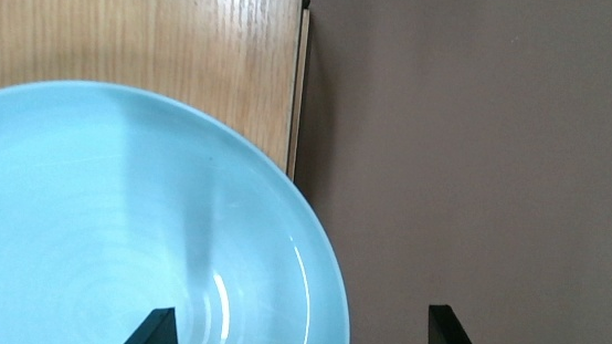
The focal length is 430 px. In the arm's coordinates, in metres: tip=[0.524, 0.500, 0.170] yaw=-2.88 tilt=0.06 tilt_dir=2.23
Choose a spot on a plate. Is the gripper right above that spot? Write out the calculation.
Plate: at (107, 222)
Where the gripper would land: (302, 310)
Offset right in the picture ≈ -0.072 m
Offset up in the picture ≈ 0.036 m
Picture right, in the arm's axes = (cos(yaw), sin(yaw)) = (cos(-2.88), sin(-2.88)) = (-0.966, -0.259)
Picture up, in the arm's axes = (-sin(yaw), cos(yaw)) = (0.259, -0.966)
Move = offset right × picture right + offset up × picture up = -0.072 × (-0.966, -0.259) + 0.036 × (0.259, -0.966) = (0.079, -0.016) m
New position = tip + move = (0.524, 0.500) + (0.079, -0.016) = (0.603, 0.484) m
Distance to move = √(0.079² + (-0.016)²) = 0.081 m
Lined up (within 0.02 m)? 0.081 ≥ 0.02, so no
